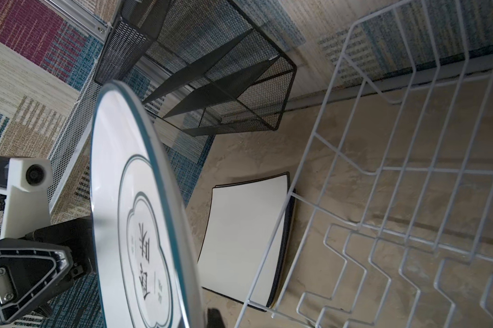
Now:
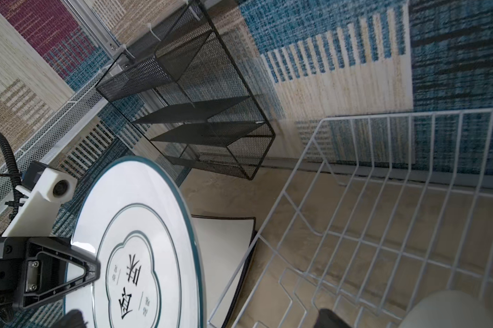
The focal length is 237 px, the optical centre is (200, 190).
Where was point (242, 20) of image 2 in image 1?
out of view
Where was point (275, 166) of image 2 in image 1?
[305, 106]
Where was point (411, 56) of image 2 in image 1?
out of view
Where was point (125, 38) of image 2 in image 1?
[109, 15]
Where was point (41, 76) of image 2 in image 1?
[44, 86]
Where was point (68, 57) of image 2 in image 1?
[63, 57]
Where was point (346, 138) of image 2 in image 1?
[392, 40]
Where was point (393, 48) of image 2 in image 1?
out of view
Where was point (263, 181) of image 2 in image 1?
[292, 127]
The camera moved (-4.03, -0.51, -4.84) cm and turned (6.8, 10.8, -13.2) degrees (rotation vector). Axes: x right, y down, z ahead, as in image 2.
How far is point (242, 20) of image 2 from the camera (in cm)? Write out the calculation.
Match in image 1: out of view, so can't triangulate
Estimated depth ~ 41.0 cm
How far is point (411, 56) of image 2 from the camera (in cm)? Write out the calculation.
Match in image 1: out of view, so can't triangulate
Estimated depth ~ 31.2 cm
